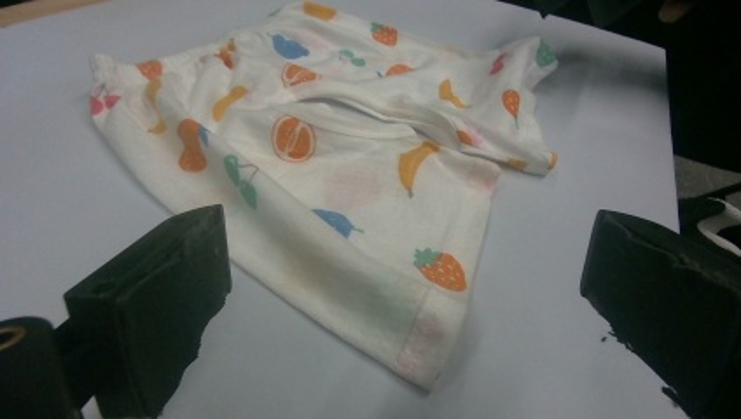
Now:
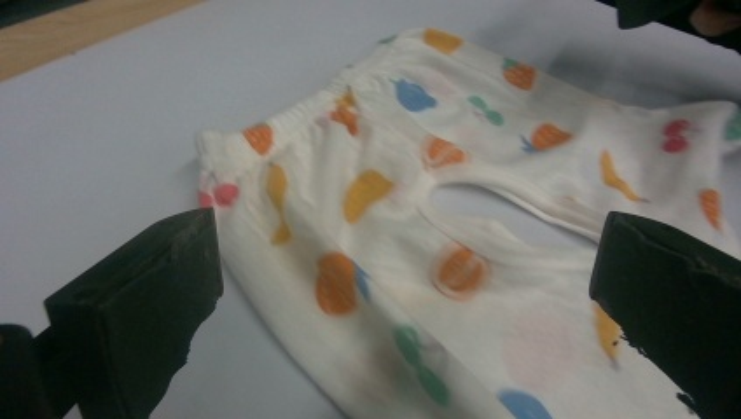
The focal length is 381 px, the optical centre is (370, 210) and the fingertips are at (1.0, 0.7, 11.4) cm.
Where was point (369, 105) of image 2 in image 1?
[247, 49]
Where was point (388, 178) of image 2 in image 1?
[248, 88]
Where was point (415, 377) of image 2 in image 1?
[239, 194]
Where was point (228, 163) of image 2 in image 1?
[118, 80]
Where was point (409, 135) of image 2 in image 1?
[274, 65]
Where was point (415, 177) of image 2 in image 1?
[273, 90]
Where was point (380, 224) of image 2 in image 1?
[233, 112]
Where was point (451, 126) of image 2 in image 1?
[319, 66]
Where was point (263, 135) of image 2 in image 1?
[154, 68]
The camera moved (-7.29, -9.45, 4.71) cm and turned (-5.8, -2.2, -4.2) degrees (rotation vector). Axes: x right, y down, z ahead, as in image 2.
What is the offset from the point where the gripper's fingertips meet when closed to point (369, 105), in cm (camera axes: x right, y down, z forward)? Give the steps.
In image 1: (247, 49)
Lens distortion: small
With the camera's turn undone = (247, 49) rotated by (5.8, 2.2, 4.2) degrees = (271, -5)
Disparity in y = -5 − 105 = -110 px
Pixels from centre = -5 − 210 = -215 px
Depth = (focal length × move down − pixels from centre × move ahead) ÷ disparity = (381 × (-9.45) − (-215) × 4.71) ÷ (-110) = (-3600.45 − (-1012.65)) ÷ (-110) = -2587.8 ÷ (-110) = 23.5 cm
Right of the camera = (x − centre x) × depth ÷ focal length = (369 − 370) × 23.5 ÷ 381 = -0.1 cm
Down from the camera = (y − centre y) × depth ÷ focal length = (105 − 210) × 23.5 ÷ 381 = -6.5 cm
Offset = (right, down, depth) − fingertips = (-0.1, -6.5, 23.5) − (1.0, 0.7, 11.4) = (-1.1, -7.2, 12.1) cm
Between the fingers? no
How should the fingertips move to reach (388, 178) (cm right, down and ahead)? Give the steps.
In image 1: (248, 88)
Lens distortion: small
With the camera's turn undone = (248, 88) rotated by (5.8, 2.2, 4.2) degrees = (270, 37)
Disparity in y = 37 − 178 = -141 px
Pixels from centre = 37 − 210 = -173 px
Depth = (focal length × move down − pixels from centre × move ahead) ÷ disparity = (381 × (-9.45) − (-173) × 4.71) ÷ (-141) = (-3600.45 − (-814.83)) ÷ (-141) = -2785.62 ÷ (-141) = 19.8 cm
Right of the camera = (x − centre x) × depth ÷ focal length = (388 − 370) × 19.8 ÷ 381 = 0.9 cm
Down from the camera = (y − centre y) × depth ÷ focal length = (178 − 210) × 19.8 ÷ 381 = -1.7 cm
Offset = (right, down, depth) − fingertips = (0.9, -1.7, 19.8) − (1.0, 0.7, 11.4) = (-0.1, -2.4, 8.4) cm
Between the fingers? no
